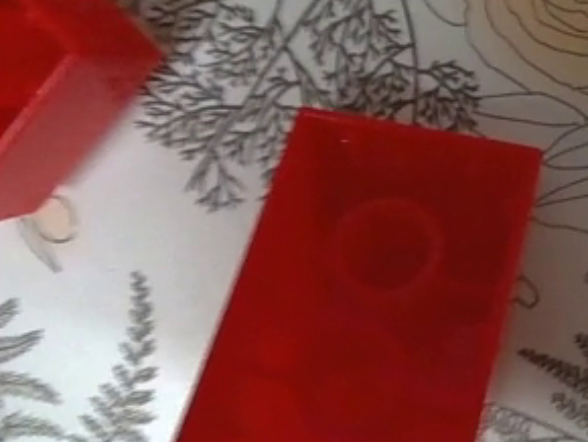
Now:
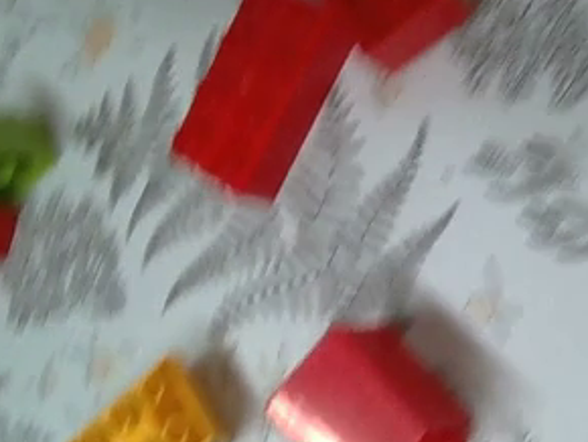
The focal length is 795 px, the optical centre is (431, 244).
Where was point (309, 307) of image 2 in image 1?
out of view
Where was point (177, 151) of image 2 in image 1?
out of view
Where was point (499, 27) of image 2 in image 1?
[230, 72]
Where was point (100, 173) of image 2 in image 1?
out of view
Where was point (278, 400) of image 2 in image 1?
out of view
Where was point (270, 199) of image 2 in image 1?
out of view
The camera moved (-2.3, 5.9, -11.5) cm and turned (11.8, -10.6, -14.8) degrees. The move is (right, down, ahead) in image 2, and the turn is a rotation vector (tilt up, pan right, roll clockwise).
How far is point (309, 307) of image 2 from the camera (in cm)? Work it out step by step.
In image 1: out of view, so can't triangulate
Depth by eye ≈ 24.8 cm
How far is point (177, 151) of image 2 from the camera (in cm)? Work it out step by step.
In image 1: out of view, so can't triangulate
Depth by eye ≈ 24.9 cm
